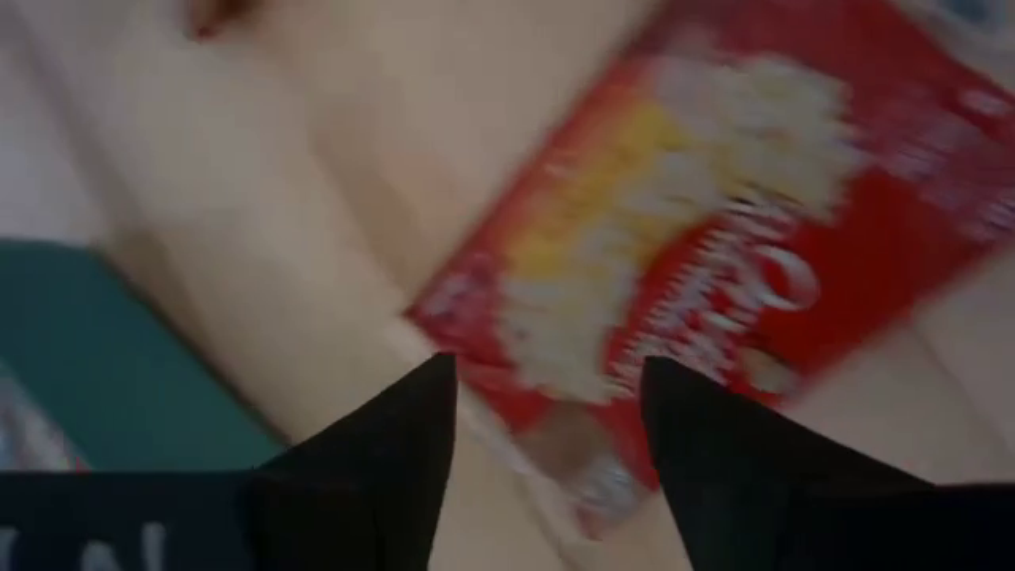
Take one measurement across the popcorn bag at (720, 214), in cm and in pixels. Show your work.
Actual span ≈ 16.6 cm
Opposite edges: (485, 405), (932, 43)
Apparent span = sqrt((932 - 485)^2 + (405 - 43)^2) = 575 px
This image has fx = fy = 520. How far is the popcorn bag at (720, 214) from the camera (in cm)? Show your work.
Distance = focal length * actual span / apparent span = 520 * 16.6 / 575 = 15.0 cm
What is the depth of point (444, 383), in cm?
9.1
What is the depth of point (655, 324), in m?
0.159
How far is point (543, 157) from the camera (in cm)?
16.7
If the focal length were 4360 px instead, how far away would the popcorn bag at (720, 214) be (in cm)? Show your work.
Distance = focal length * actual span / apparent span = 4360 * 16.6 / 575 = 125.9 cm
